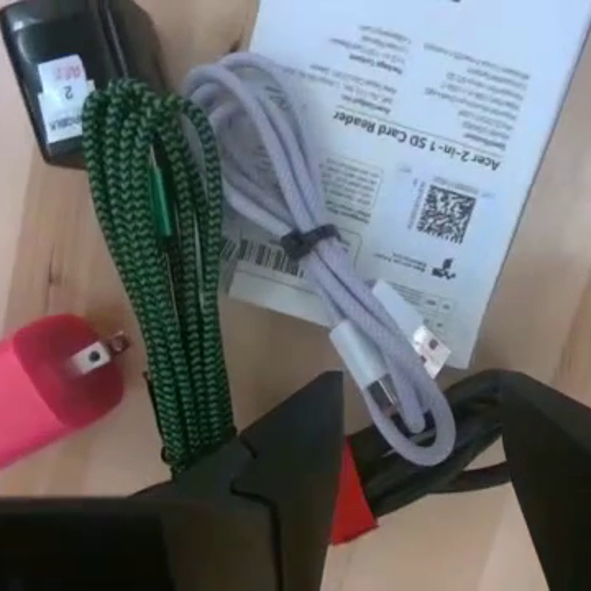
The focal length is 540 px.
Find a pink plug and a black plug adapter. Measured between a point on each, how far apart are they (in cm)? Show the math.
Pink plug: pixel (36, 386), depth ≈ 14.6 cm
Black plug adapter: pixel (81, 41), depth ≈ 13.4 cm
Offset in the image plane ≈ 9.1 cm
Depth offset = 14.6 − 13.4 = 1.2 cm
Straight-line distance = √(offset in the image plane² + depth offset²) = √(9.1² + 1.2²) = 9.2 cm
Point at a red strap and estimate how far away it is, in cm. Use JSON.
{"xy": [355, 519], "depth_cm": 13.9}
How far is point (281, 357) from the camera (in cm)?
17.4
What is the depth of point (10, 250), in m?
0.177
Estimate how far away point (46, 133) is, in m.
0.137
